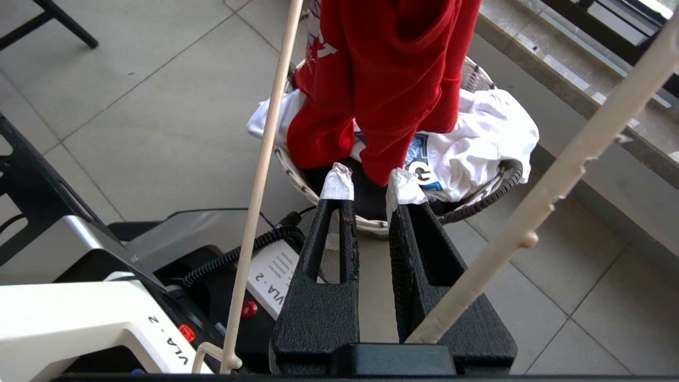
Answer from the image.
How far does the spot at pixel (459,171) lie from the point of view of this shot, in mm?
Estimated at 509mm.
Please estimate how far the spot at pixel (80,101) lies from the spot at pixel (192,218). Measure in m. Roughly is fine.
Around 0.68m.
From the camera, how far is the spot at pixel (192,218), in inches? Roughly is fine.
Its depth is about 24in.
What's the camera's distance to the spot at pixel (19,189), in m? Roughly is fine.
Approximately 0.39m.
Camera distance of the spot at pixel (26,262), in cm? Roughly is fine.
I'd estimate 36cm.
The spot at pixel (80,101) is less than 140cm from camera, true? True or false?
true
